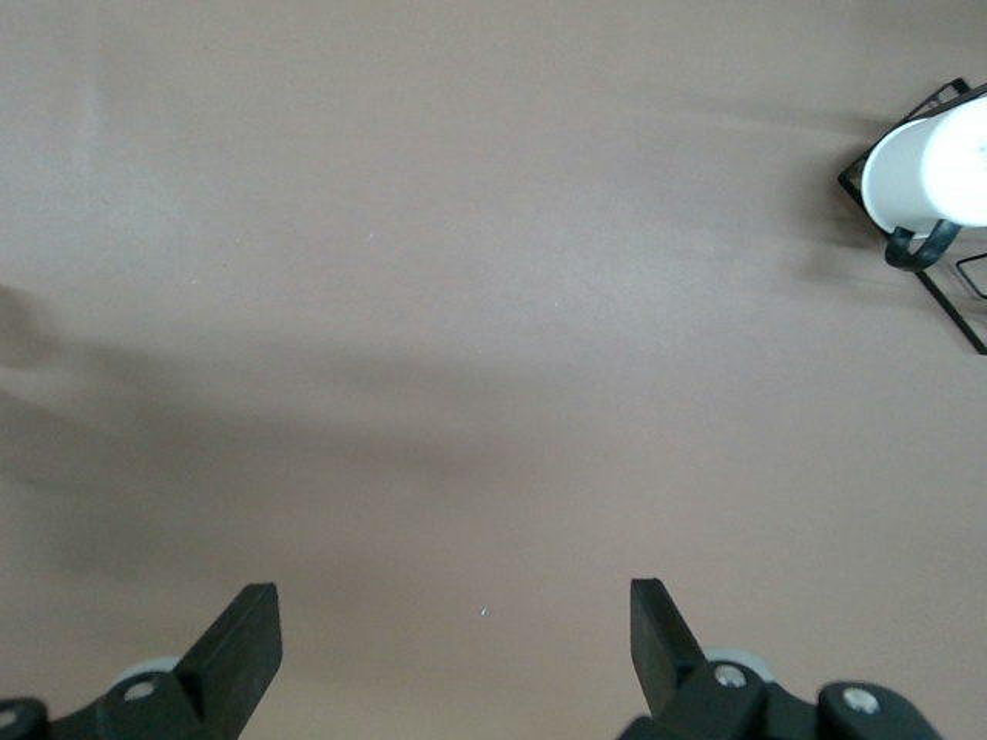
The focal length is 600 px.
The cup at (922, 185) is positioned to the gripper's right.
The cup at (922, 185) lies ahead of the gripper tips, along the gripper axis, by 0.272 metres.
